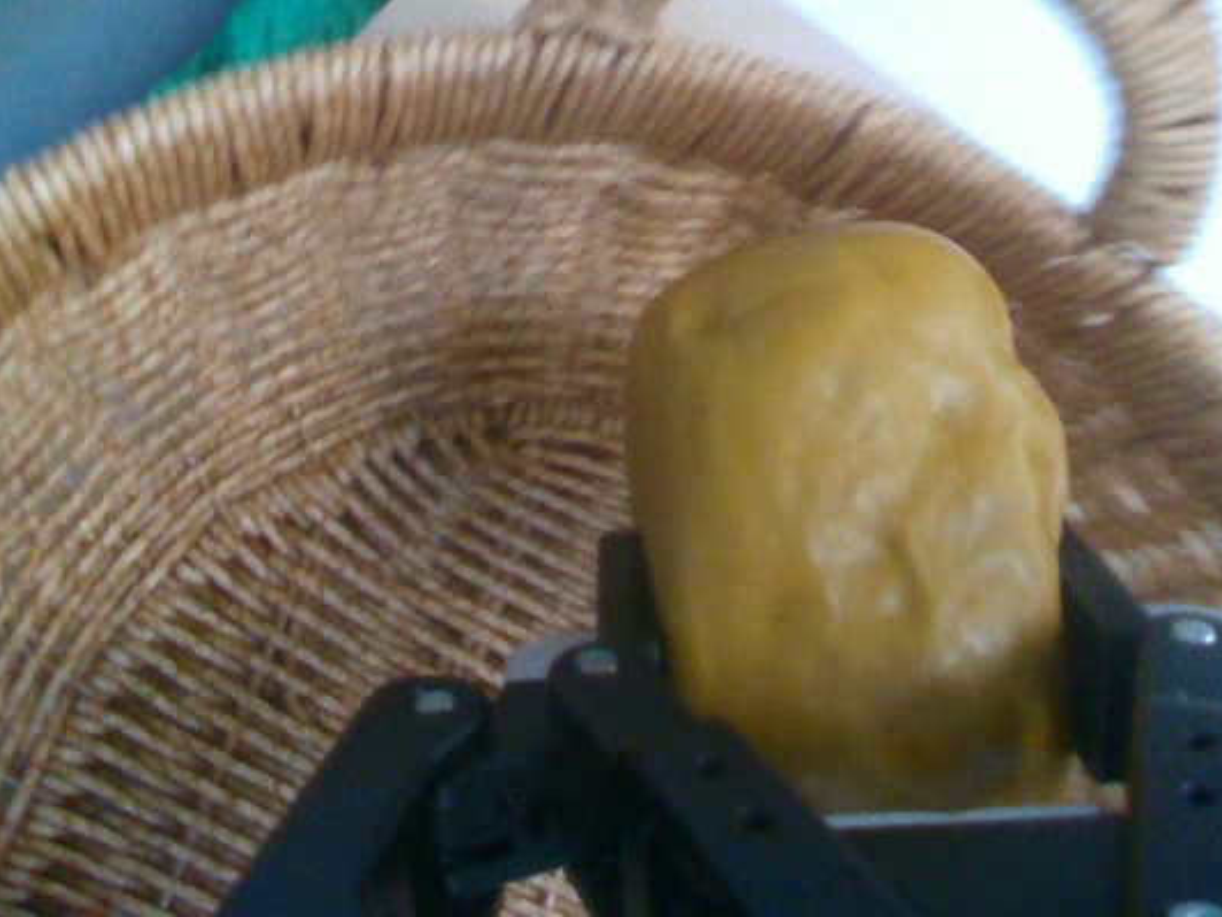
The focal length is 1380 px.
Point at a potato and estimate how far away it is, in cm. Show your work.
Position in the image: (851, 502)
Edges: (638, 533), (1067, 504)
Apparent span = √((1067 − 638)² + (533 − 504)²) = 430 px
Real span ≈ 4.8 cm
Depth = focal length × real span / apparent span = 1380 × 4.8 / 430 = 15.4 cm
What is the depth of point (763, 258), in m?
0.166
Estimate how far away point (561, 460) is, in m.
0.270
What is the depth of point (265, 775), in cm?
24.7
